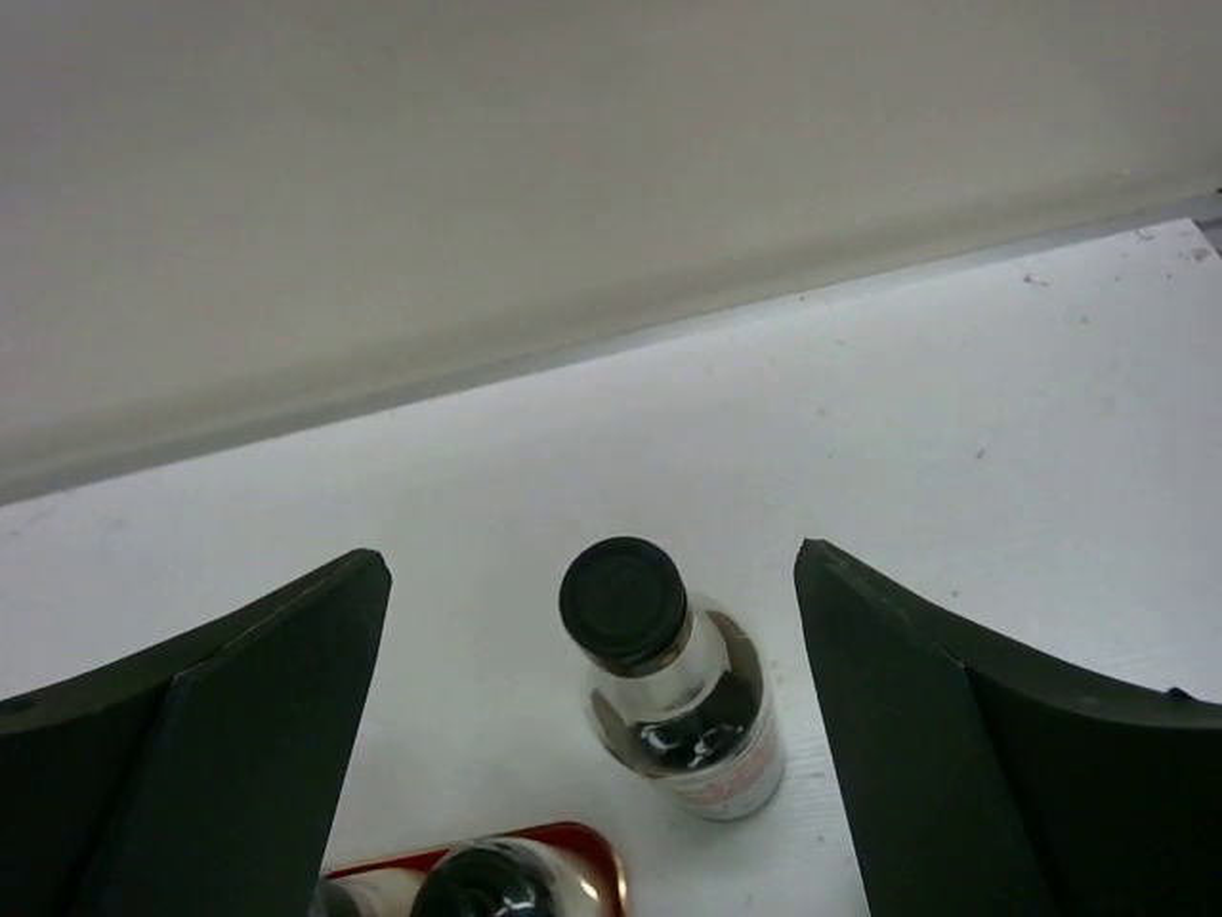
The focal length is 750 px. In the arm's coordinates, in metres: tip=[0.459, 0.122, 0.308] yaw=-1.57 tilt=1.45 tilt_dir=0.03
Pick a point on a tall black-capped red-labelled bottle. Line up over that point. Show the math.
Tall black-capped red-labelled bottle: at (676, 686)
Where the gripper would land: (630, 628)
Error right in the image ≈ 0.004 m
Error up in the image ≈ -0.002 m
Image right, in the arm's axes = (cos(yaw), sin(yaw)) = (cos(-1.57), sin(-1.57)) = (0.001, -1.000)
Image up, in the arm's axes = (-sin(yaw), cos(yaw)) = (1.000, 0.001)
Move = error right × image right + error up × image up = 0.004 × (0.001, -1.000) + (-0.002) × (1.000, 0.001) = (-0.002, -0.004) m
Goal = tip + move = (0.459, 0.122) + (-0.002, -0.004) = (0.457, 0.118) m
Length of the move = √((-0.002)² + (-0.004)²) = 0.004 m
Lined up before the move (within 0.02 m)? 0.004 < 0.02, so yes
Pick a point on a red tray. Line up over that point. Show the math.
Red tray: at (566, 835)
Where the gripper would land: (630, 628)
Error right in the image ≈ -0.085 m
Error up in the image ≈ -0.017 m
Image right, in the arm's axes = (cos(yaw), sin(yaw)) = (cos(-1.57), sin(-1.57)) = (0.001, -1.000)
Image up, in the arm's axes = (-sin(yaw), cos(yaw)) = (1.000, 0.001)
Move = error right × image right + error up × image up = -0.085 × (0.001, -1.000) + (-0.017) × (1.000, 0.001) = (-0.017, 0.085) m
Goal = tip + move = (0.459, 0.122) + (-0.017, 0.085) = (0.442, 0.207) m
Length of the move = √((-0.017)² + 0.085²) = 0.087 m
Lined up before the move (within 0.02 m)? 0.087 ≥ 0.02, so no
